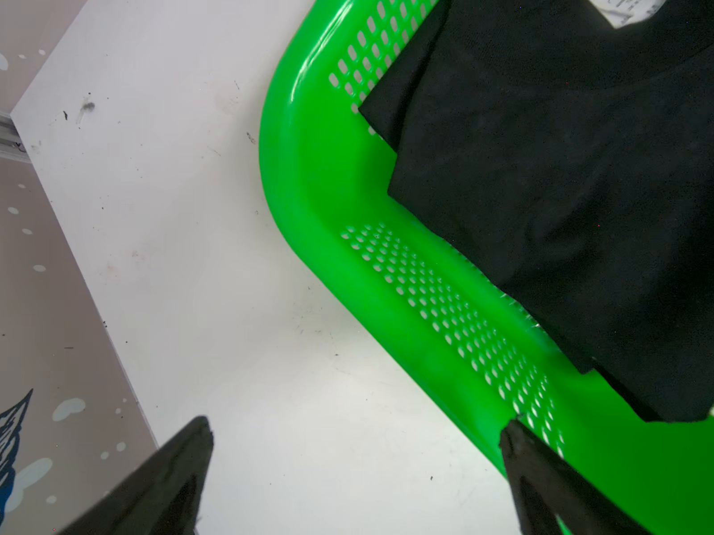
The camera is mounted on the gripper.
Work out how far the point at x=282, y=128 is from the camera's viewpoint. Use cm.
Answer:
14.1 centimeters
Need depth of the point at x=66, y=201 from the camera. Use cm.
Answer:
33.2 centimeters
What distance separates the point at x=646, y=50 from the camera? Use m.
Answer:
0.147 meters
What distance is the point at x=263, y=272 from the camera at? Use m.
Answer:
0.256 meters
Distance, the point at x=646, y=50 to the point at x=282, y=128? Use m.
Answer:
0.185 meters
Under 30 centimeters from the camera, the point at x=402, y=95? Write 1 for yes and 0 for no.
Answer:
1
